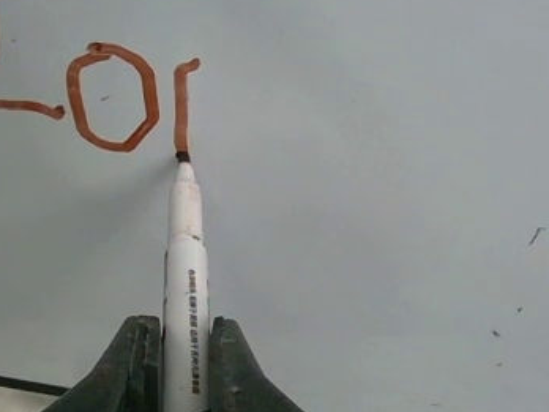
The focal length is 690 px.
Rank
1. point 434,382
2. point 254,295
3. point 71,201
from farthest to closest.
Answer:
point 434,382 > point 254,295 > point 71,201

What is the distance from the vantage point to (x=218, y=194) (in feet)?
0.64

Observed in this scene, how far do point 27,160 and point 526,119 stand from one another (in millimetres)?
134

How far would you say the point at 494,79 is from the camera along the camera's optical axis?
0.18 m

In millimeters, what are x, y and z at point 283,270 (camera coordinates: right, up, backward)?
(2, -21, -218)

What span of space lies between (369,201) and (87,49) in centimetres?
9.0

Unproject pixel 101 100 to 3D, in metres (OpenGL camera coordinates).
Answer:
(-0.044, 0.027, -0.173)

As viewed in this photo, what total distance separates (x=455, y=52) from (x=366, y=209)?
5.2 centimetres

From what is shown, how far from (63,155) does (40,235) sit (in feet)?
0.10

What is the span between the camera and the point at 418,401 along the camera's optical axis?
274 mm

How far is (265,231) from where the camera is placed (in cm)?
20.6

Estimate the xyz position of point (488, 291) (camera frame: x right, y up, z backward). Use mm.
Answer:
(70, -29, -232)

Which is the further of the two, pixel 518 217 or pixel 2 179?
pixel 518 217

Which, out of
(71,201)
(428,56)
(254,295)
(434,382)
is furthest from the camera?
(434,382)

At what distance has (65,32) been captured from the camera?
0.16 m

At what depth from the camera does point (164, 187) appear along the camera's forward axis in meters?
0.19

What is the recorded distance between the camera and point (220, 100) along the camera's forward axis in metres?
0.18

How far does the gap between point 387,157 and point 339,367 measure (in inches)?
3.76

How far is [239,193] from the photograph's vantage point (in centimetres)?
19.7

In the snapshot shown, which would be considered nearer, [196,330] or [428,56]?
[196,330]

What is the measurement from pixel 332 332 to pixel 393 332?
0.86 inches

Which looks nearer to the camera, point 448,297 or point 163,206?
point 163,206

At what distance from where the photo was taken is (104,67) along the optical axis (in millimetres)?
167
